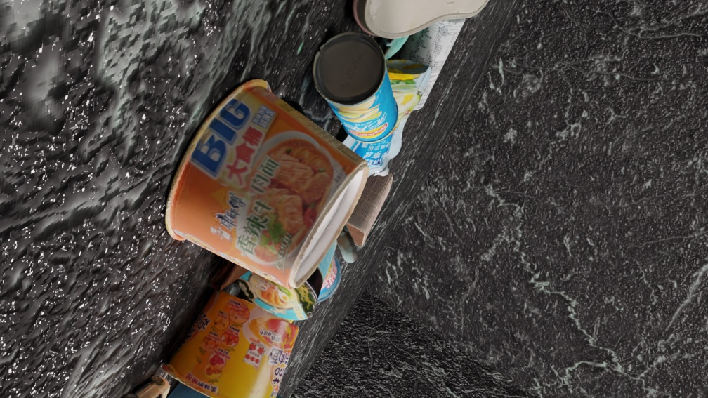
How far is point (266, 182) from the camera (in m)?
0.472
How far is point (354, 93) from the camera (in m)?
0.662
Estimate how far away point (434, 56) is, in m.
0.828
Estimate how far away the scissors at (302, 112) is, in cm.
63.6
